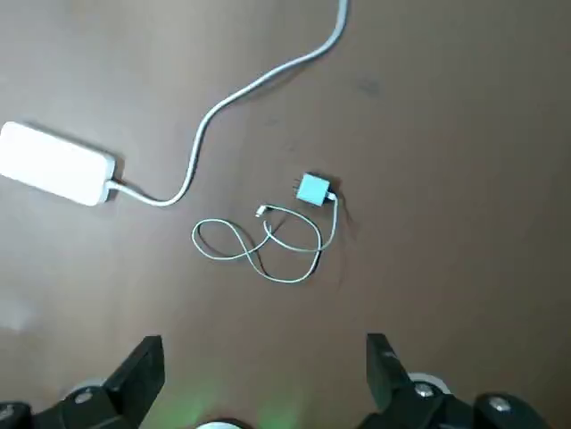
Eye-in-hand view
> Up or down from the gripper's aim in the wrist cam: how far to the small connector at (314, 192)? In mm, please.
up 45 mm
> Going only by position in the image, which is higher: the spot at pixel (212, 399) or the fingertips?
the fingertips
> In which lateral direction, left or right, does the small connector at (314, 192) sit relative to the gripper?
right
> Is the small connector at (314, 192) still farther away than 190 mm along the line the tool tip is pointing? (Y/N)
Y
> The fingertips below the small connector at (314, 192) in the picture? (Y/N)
Y
